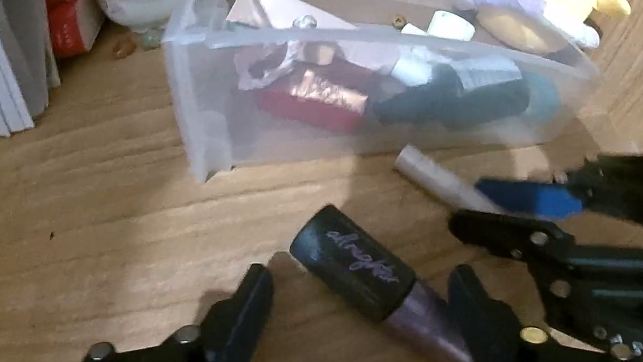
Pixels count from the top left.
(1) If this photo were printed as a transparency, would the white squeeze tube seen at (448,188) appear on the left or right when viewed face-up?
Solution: right
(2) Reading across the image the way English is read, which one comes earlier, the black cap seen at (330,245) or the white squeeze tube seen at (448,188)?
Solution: the black cap
